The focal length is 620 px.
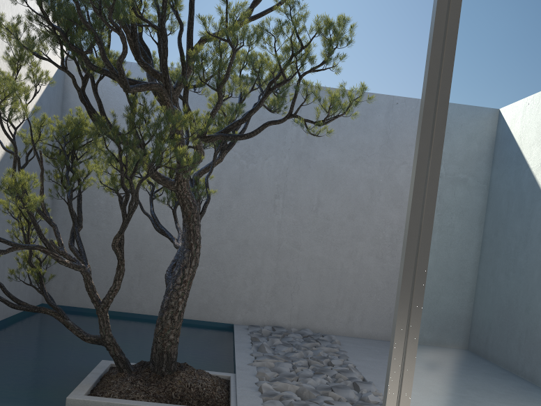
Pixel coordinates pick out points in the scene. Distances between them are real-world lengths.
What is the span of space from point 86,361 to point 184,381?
109 cm

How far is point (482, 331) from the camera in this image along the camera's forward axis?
1.07 metres

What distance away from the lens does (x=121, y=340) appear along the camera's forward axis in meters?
5.49

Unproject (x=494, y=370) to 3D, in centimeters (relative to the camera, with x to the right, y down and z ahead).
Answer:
(39, 29, 107)

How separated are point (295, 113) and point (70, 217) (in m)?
4.38

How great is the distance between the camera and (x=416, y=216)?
106 cm

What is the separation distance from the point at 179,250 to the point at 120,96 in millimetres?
3295

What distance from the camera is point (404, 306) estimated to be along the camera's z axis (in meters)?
1.05

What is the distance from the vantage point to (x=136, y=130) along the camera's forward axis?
11.6ft

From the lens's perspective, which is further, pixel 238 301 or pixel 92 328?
pixel 238 301

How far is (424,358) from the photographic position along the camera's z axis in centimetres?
106

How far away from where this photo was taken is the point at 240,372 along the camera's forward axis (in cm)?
458

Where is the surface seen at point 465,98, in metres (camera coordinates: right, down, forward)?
(0.33, -0.18, 1.08)

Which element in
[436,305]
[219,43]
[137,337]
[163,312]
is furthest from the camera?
[137,337]

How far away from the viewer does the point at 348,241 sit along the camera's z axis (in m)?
6.98

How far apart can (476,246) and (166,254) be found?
235 inches

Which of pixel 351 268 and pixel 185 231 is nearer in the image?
pixel 185 231

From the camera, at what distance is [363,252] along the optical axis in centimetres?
699

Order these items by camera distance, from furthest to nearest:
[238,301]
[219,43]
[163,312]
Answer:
[238,301] > [163,312] > [219,43]

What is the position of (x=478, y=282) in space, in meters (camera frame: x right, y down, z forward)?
(0.36, 0.14, 1.07)

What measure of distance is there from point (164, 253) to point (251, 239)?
38.8 inches

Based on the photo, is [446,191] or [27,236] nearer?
[446,191]

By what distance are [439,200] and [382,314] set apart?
611 cm
